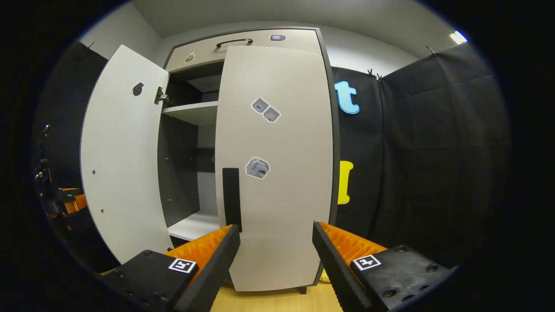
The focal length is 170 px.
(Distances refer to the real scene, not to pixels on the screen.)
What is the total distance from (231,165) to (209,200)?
451 mm

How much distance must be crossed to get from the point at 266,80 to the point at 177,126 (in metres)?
0.374

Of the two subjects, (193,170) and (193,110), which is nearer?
(193,110)

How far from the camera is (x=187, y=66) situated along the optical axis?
368mm

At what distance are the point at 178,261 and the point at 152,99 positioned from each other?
18.41 inches

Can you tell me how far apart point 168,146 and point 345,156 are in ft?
3.086

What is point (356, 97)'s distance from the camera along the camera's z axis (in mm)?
957

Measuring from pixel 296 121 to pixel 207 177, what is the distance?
52.8cm

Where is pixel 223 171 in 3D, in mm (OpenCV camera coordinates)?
(-111, 36, 317)

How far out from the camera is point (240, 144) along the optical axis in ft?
1.120

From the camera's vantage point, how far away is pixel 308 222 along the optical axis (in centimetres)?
34.7

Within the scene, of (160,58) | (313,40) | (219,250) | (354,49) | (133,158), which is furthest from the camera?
(354,49)

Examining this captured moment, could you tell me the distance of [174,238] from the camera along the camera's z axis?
0.412 meters

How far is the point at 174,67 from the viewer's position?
36.6 centimetres

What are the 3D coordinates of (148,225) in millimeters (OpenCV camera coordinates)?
(-356, 223, 302)

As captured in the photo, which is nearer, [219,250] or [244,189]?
[219,250]

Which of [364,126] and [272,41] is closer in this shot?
[272,41]

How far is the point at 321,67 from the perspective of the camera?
0.348 m

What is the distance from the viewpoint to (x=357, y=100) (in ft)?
3.138

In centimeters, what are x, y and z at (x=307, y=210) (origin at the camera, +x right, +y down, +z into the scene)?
(6.9, 14.1, 34.6)

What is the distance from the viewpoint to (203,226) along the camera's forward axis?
19.54 inches

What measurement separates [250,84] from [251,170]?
22.6cm

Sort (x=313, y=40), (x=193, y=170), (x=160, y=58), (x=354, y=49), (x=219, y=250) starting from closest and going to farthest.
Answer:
(x=219, y=250), (x=313, y=40), (x=193, y=170), (x=160, y=58), (x=354, y=49)
